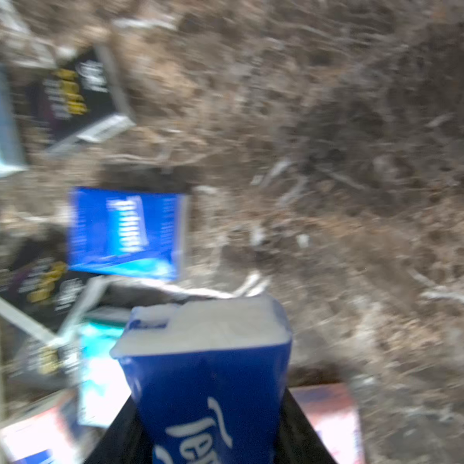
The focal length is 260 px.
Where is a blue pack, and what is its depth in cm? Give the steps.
Location: (203, 361)
Endpoints: (126, 379), (286, 379)
Apparent span = 286 - 126 = 160 px
Physical span ≈ 3.9 cm
Distance = focal length * physical span / apparent span = 260 * 3.9 / 160 = 6.3 cm
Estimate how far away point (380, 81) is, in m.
0.161
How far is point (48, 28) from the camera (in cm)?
18.8
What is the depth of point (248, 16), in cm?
16.7
